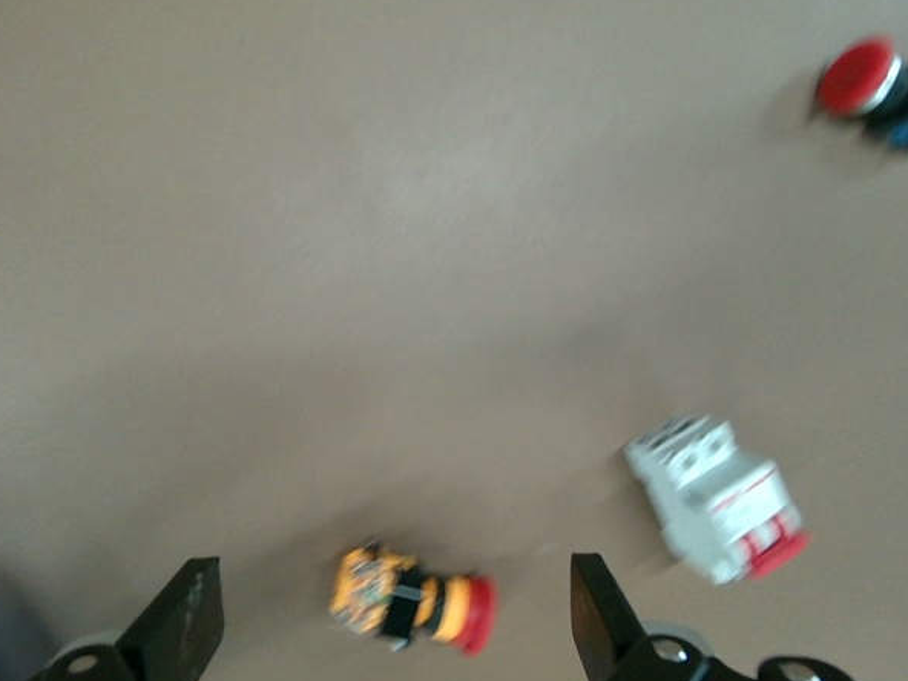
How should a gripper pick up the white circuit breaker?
Grip it gently across its sides
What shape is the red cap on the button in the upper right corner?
Round, like a disc
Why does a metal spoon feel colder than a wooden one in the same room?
Metal conducts heat away from your hand faster than wood does.
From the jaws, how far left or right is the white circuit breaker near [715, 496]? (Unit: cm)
14.3 cm to the right
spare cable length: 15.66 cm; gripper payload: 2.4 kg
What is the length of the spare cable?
15.66 cm
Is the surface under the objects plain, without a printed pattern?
Yes, it's plain
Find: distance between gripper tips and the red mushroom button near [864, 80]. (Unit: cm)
35.0 cm
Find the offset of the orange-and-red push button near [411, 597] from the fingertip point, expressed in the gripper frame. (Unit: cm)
0.0 cm to the right, 7.3 cm down and 11.3 cm forward
